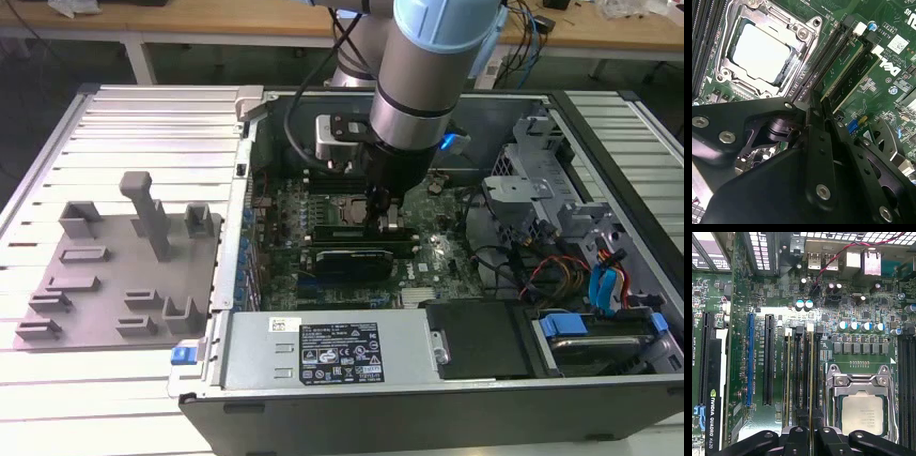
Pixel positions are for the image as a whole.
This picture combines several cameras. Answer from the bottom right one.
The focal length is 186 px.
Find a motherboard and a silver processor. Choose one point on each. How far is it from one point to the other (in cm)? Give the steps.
Motherboard: at (863, 316), depth ≈ 20.1 cm
Silver processor: at (863, 415), depth ≈ 18.6 cm
Offset across the image ≈ 10.3 cm
Depth offset = 20.1 - 18.6 = 1.5 cm
Straight-line distance = √(offset across the image² + depth offset²) = √(10.3² + 1.5²) = 10.4 cm
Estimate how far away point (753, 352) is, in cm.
18.8
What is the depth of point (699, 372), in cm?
18.1
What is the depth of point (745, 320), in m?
0.16
